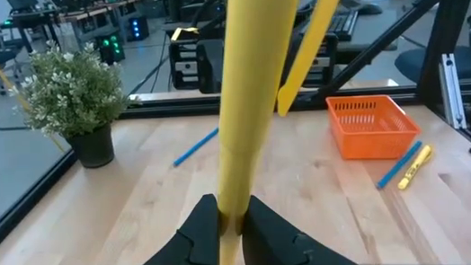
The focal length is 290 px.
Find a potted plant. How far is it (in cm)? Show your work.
Pixel: (71, 91)
Endpoints: (53, 132), (103, 63)
Size in the image = sqrt((103 - 53)^2 + (132 - 63)^2) = 85 px
Actual size ≈ 13.8 cm
Distance from the camera = focal length * actual size / size in the image = 290 * 13.8 / 85 = 47.1 cm
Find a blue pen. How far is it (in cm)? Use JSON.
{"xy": [383, 182], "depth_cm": 42.2}
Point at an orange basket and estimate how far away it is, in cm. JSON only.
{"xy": [375, 111], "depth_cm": 56.7}
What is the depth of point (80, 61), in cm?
46.1
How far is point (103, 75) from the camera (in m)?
0.477
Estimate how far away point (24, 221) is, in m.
0.450
